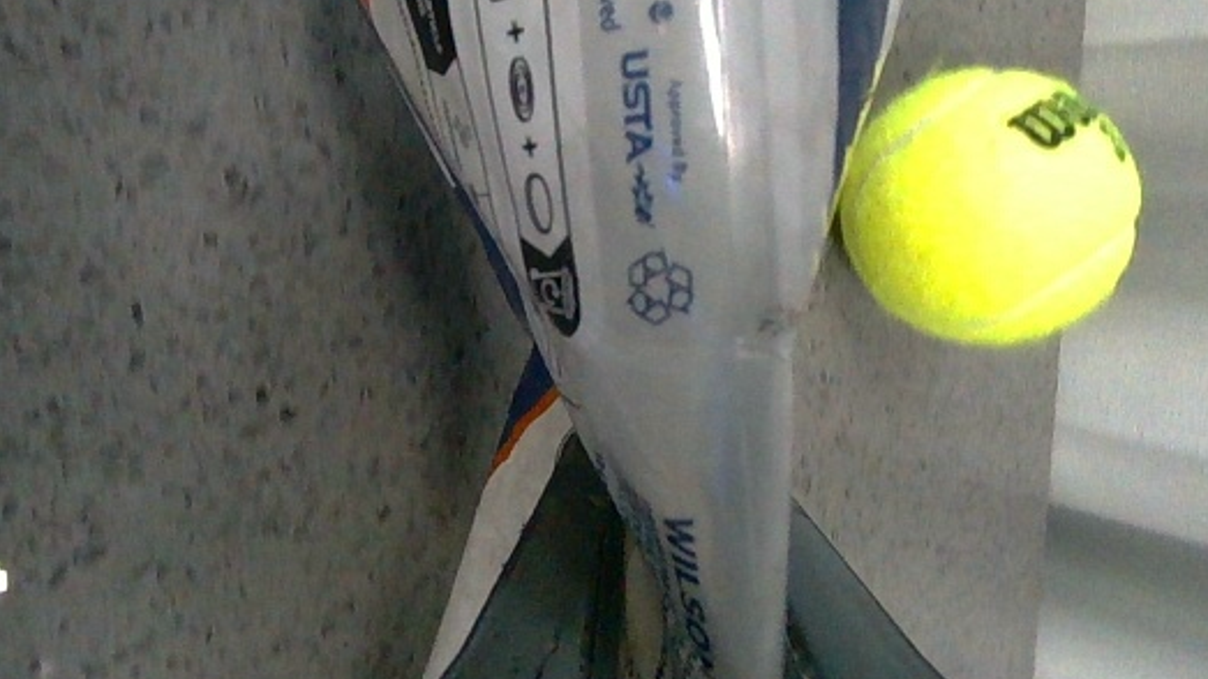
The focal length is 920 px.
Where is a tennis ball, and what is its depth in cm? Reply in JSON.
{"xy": [992, 195], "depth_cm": 19.6}
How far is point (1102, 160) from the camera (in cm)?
19.8
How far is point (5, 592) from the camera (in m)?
0.113
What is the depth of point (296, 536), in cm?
14.0
